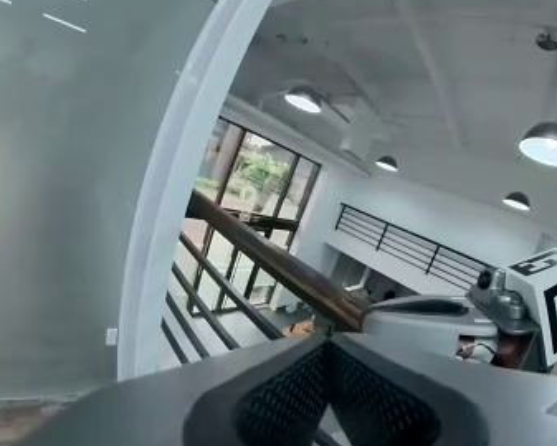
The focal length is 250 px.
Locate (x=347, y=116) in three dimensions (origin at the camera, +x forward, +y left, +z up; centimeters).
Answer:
(354.0, -103.3, 165.9)

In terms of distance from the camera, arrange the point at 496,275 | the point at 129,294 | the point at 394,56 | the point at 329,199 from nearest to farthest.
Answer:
the point at 496,275
the point at 129,294
the point at 394,56
the point at 329,199

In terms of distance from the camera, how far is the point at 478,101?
2.621m

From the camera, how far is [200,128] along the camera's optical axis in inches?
31.98

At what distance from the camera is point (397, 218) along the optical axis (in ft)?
17.635

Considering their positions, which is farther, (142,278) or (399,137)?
(399,137)

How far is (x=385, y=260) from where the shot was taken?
5519mm

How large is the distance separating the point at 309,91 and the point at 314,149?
2046 millimetres

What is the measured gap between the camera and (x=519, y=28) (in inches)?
48.92

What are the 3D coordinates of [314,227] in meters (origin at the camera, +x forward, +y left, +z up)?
(6.150, -0.895, -0.105)

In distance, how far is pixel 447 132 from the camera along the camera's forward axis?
12.749 ft

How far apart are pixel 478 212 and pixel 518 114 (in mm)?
2522

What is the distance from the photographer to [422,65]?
101.01 inches

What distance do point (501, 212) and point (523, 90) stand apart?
3054mm

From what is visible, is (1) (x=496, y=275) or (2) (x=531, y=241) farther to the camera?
(2) (x=531, y=241)

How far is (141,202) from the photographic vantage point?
81.3cm

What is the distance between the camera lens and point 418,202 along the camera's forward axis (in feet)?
16.682

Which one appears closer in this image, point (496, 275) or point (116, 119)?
point (496, 275)

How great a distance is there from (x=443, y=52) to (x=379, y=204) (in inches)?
153.06

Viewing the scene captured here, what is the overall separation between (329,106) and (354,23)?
1.175 meters

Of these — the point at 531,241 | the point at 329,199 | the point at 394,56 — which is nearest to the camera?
the point at 394,56

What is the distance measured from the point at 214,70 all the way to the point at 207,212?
0.502 meters

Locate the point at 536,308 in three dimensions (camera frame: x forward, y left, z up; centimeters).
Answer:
(11.6, -18.0, -6.6)
